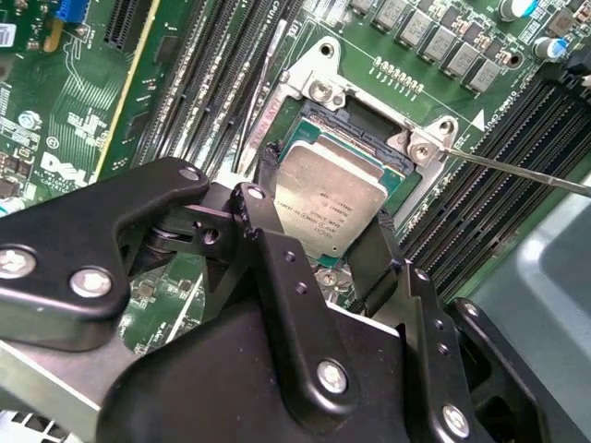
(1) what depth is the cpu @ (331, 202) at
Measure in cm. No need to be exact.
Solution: It's roughly 14 centimetres from the lens.
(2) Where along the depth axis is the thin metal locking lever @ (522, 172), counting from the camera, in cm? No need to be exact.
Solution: The camera is 11 centimetres from the thin metal locking lever @ (522, 172).
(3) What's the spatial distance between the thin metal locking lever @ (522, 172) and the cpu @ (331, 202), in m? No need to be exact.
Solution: Estimated: 0.06 metres.
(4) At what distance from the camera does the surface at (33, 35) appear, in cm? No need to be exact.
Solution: Looks like 12 centimetres.
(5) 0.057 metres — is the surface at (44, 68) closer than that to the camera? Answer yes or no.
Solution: No
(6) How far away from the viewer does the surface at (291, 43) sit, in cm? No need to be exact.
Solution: About 13 centimetres from the camera.
